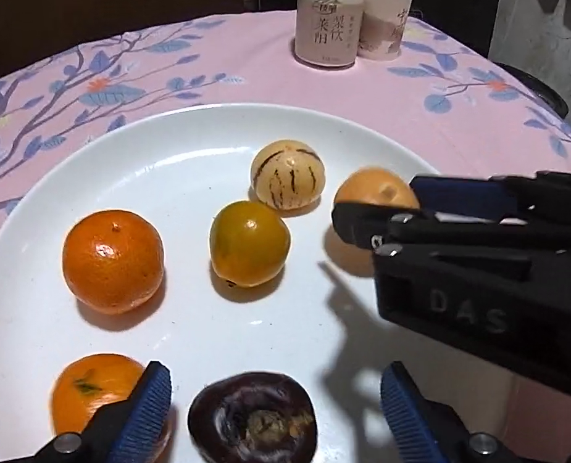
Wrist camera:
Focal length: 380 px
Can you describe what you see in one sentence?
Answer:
Several fruits, including orange ones, a striped pale one and a dark purple one, sit on a white plate on a pink floral tablecloth, with black gripper parts in view and two pale cans behind.
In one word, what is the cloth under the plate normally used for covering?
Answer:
Table
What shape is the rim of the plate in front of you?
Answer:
Round, like a circle
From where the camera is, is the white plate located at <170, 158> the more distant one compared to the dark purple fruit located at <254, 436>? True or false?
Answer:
true
